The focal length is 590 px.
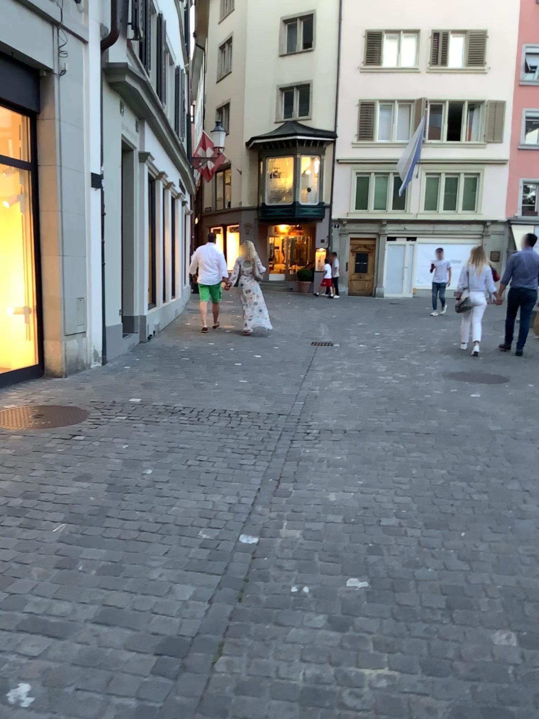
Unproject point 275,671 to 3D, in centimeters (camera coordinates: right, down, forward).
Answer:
(2, 105, 195)

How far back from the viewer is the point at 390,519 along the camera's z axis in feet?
10.2

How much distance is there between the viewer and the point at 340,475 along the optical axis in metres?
3.75

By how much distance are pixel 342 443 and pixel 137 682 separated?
266 cm

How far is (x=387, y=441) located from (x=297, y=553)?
1842 mm

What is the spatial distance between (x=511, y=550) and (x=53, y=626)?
2.00 metres

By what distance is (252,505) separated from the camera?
3.29 meters

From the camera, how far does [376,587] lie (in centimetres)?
244

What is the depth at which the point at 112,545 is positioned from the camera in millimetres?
2764

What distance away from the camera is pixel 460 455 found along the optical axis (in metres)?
4.12

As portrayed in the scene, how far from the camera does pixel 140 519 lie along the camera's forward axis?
3041 millimetres

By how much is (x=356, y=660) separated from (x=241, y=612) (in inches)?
19.4

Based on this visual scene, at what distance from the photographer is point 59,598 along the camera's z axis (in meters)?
2.33

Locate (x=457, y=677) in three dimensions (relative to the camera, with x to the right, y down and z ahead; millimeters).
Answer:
(613, 1054, 1924)

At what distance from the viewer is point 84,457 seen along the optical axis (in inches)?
154

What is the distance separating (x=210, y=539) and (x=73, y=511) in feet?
2.55

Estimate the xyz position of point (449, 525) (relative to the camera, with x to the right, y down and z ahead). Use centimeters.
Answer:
(92, 88, 302)
